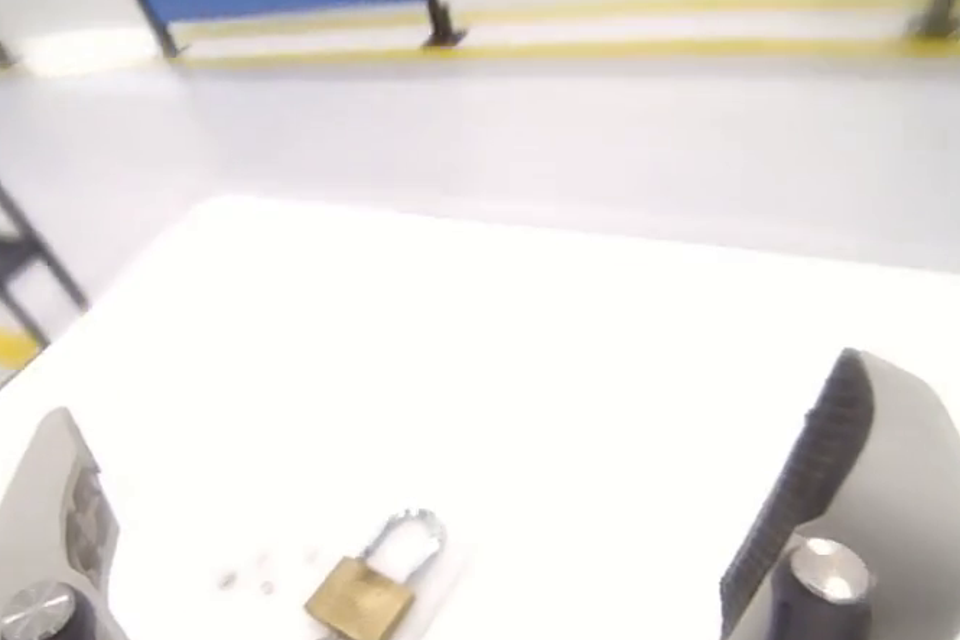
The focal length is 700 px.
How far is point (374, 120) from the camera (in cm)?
216.7
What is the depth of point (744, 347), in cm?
38.5
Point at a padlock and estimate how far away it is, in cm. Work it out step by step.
Position in the image: (357, 603)
Opposite edges: (335, 636), (432, 513)
Span in the image = √((432 - 335)² + (636 - 513)²) = 157 px
Real span ≈ 7.8 cm
Depth = focal length · real span / span in the image = 700 · 7.8 / 157 = 34.8 cm
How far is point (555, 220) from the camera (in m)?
1.59
